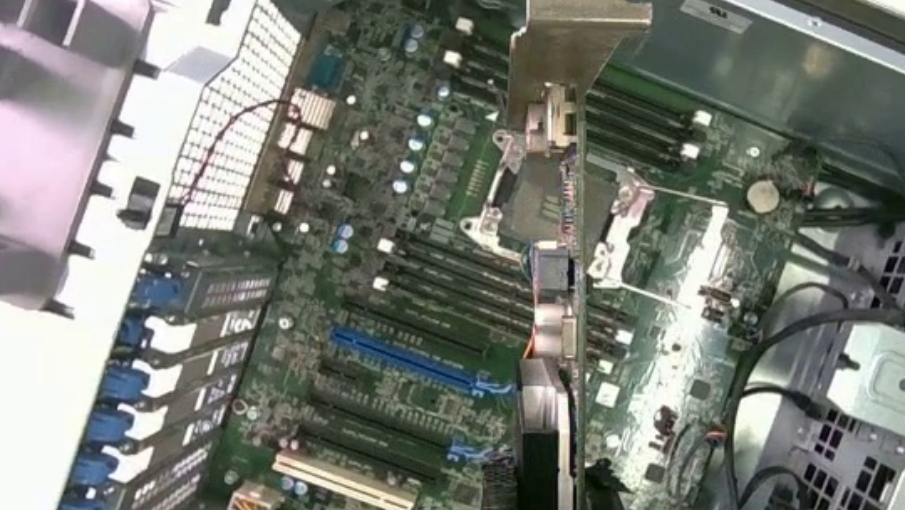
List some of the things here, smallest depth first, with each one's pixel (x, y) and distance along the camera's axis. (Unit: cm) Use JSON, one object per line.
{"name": "silver metal bracket", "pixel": [634, 197], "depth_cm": 39.2}
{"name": "silver metal bracket", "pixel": [483, 228], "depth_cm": 39.4}
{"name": "black cable", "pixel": [811, 408], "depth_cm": 41.7}
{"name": "black cable", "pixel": [838, 260], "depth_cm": 41.7}

